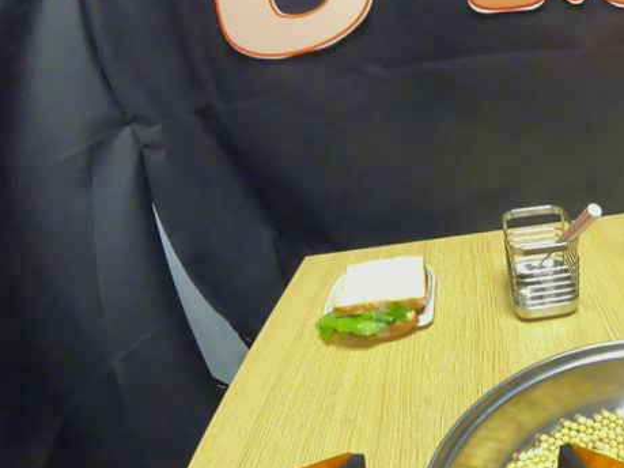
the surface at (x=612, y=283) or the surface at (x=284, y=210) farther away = The surface at (x=284, y=210)
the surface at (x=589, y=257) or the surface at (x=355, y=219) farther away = The surface at (x=355, y=219)
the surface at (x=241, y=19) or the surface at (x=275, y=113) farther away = The surface at (x=275, y=113)
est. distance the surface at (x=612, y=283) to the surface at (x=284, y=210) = 632 millimetres
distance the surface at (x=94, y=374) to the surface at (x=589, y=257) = 856 millimetres
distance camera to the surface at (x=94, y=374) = 697 millimetres
